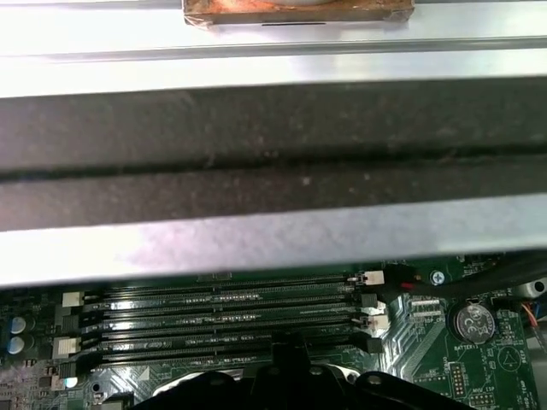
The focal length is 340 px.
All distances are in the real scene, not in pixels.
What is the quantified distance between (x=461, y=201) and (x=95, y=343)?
0.588 ft

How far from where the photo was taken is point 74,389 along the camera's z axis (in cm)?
16.3

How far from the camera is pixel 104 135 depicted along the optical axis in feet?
0.106

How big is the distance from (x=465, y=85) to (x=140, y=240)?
37 millimetres

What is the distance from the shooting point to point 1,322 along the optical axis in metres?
0.167

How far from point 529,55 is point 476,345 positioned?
0.207 meters

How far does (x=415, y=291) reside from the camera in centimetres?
15.4

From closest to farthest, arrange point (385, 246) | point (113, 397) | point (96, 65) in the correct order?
point (385, 246), point (113, 397), point (96, 65)

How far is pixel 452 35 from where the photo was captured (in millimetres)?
238

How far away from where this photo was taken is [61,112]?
1.28 inches

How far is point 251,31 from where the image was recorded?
231 millimetres

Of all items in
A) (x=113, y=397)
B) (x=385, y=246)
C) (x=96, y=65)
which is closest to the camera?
(x=385, y=246)

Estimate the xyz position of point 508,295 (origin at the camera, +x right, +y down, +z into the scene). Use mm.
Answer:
(126, 47, 180)

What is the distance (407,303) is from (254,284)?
0.268 ft

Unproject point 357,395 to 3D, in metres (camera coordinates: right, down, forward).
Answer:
(0.022, 0.049, 0.088)

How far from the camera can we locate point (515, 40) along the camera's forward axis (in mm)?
241

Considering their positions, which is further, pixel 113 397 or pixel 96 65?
pixel 96 65

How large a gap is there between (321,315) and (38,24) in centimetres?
26.0

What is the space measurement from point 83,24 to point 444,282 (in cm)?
27.9

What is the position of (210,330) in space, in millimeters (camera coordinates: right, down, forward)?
(-32, 61, 170)

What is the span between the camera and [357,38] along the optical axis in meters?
0.235

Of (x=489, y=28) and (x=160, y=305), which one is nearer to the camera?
(x=160, y=305)
